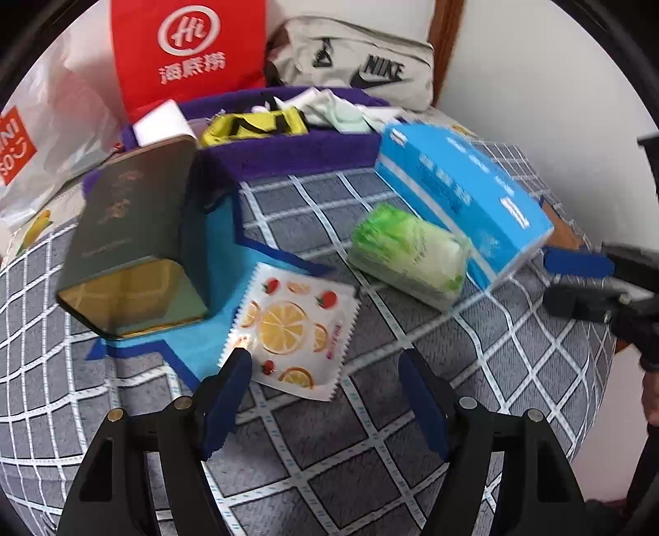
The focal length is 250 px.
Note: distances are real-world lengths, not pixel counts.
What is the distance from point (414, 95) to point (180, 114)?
420mm

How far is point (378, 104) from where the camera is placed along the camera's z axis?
0.922 ft

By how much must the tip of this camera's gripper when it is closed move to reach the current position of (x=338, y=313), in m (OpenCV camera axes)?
(0.007, -0.020, 0.005)

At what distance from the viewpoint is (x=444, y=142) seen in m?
0.17

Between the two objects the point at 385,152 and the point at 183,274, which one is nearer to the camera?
the point at 183,274

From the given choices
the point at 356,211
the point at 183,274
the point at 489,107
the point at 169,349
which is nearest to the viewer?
the point at 183,274

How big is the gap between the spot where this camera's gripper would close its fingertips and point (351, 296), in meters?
0.03

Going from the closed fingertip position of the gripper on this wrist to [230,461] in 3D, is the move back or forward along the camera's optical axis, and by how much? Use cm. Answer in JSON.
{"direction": "back", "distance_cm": 3.7}

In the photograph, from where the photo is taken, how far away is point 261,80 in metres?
0.29

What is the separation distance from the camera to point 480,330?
0.476 ft

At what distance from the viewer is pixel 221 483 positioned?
0.283ft

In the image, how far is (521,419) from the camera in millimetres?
59

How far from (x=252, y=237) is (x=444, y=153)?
161mm

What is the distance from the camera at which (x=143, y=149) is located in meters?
0.12

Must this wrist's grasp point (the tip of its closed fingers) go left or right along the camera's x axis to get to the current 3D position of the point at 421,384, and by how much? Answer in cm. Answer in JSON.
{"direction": "right", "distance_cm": 3.6}

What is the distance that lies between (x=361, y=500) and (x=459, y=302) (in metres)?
0.14

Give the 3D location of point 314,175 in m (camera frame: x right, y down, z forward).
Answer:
(-0.010, -0.101, 0.213)

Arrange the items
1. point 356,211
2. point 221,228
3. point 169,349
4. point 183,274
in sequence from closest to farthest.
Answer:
1. point 183,274
2. point 169,349
3. point 221,228
4. point 356,211

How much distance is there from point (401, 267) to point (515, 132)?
0.62 meters

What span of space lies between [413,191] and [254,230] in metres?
0.13

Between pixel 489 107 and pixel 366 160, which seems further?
pixel 489 107

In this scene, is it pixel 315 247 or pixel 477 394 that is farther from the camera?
pixel 315 247

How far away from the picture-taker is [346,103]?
226 millimetres

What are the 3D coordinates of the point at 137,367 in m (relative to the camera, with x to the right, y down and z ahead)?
(-0.109, 0.047, 0.111)

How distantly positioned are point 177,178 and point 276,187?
0.319 feet

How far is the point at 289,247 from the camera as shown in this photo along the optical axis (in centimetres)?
16.5

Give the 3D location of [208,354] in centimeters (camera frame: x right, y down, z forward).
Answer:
(-6.3, 3.7, 12.3)
